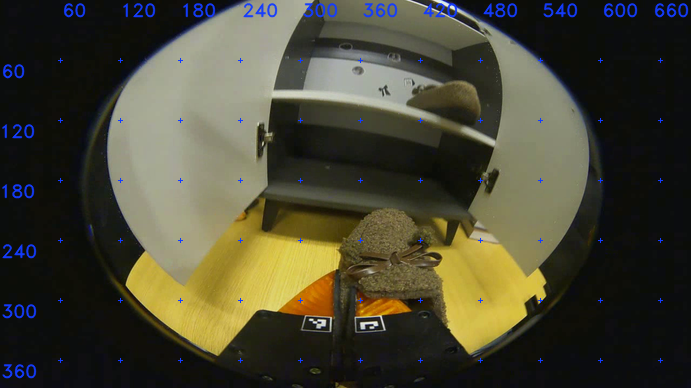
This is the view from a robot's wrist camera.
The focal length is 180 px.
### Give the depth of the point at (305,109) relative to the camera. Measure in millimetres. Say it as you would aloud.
four hundred sixty-three millimetres

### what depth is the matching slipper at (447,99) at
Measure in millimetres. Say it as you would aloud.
two hundred seven millimetres

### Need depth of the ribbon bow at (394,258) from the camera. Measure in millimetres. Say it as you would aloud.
one hundred sixteen millimetres

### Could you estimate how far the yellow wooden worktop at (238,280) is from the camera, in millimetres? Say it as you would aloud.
two hundred twenty-five millimetres

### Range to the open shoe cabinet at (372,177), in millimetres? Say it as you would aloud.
four hundred fifty-four millimetres

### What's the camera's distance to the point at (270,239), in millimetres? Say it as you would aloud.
three hundred thirty-eight millimetres

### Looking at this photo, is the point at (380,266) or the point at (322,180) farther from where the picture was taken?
the point at (322,180)

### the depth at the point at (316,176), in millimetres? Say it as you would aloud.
four hundred three millimetres

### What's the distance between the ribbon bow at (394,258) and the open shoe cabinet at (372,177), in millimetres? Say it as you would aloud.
three hundred fifty-five millimetres

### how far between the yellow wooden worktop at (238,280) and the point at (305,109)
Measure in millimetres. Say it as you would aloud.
five hundred twenty-eight millimetres

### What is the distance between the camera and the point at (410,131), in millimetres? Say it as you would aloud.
four hundred ninety-four millimetres

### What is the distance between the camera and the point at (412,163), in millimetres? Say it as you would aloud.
five hundred fifty-two millimetres

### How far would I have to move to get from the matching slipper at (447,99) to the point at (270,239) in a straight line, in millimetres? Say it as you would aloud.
four hundred fifty-eight millimetres

